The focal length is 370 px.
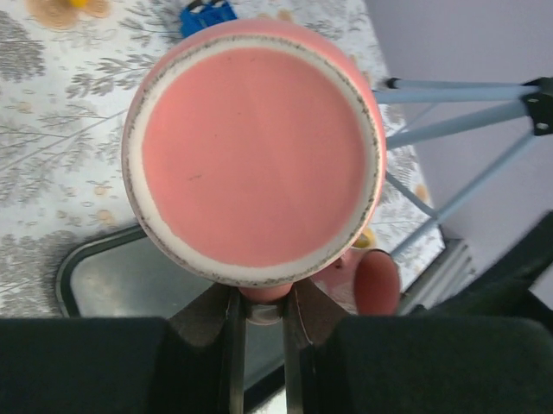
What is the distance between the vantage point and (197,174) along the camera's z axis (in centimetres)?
8.1

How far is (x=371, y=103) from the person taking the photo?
78mm

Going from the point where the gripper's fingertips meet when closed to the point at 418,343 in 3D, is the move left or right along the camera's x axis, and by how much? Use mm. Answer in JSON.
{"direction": "right", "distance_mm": 16}

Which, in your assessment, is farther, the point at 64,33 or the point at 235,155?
the point at 64,33

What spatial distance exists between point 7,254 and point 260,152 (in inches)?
12.80

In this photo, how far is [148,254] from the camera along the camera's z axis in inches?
15.00

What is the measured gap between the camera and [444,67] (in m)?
0.669

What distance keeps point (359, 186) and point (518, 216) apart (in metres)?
0.755

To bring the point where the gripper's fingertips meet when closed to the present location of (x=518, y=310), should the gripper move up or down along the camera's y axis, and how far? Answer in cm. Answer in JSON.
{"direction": "down", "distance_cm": 4.5}

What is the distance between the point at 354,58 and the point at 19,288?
0.565 m

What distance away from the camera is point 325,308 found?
89 mm

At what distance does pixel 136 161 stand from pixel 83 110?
328 millimetres

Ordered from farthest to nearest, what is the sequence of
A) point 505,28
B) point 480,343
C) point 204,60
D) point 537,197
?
point 537,197 → point 505,28 → point 204,60 → point 480,343

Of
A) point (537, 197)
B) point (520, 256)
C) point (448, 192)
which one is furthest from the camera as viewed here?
point (448, 192)

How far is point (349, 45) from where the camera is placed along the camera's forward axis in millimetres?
615

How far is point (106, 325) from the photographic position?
1.31 inches

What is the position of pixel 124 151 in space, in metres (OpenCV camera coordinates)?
(-0.033, -0.012, 0.081)

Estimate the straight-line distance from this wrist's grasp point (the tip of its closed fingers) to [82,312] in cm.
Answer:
26.6

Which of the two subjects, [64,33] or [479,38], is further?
[479,38]

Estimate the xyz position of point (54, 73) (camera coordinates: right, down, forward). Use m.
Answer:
(-0.208, -0.125, 0.344)

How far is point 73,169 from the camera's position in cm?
34.6

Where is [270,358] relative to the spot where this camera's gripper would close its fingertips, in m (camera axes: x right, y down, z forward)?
(-0.004, 0.170, 0.313)

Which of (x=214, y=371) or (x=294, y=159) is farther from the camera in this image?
(x=294, y=159)

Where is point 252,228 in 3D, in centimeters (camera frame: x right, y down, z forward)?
(-0.5, 0.5, 8.4)

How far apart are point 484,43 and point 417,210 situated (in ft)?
0.984

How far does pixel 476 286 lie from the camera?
0.721 ft

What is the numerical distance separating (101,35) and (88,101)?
0.072m
